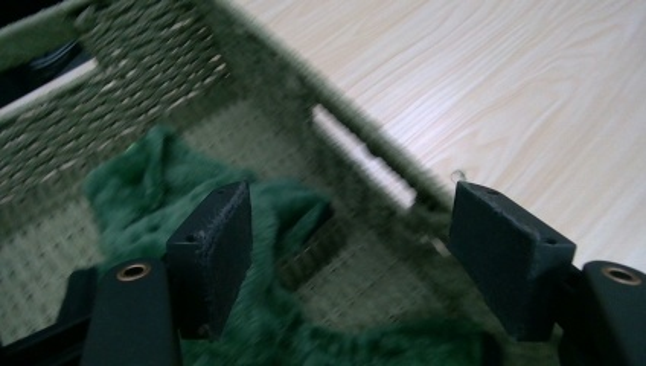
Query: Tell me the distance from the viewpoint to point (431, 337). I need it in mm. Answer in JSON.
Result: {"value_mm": 189}
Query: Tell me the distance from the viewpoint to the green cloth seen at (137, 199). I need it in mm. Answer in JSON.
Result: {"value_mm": 247}
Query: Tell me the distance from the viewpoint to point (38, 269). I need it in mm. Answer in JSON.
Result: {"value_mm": 251}
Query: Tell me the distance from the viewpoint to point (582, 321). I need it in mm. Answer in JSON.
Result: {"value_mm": 61}
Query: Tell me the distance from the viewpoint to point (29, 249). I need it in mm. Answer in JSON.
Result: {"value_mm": 258}
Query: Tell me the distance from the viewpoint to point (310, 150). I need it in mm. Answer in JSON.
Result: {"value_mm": 252}
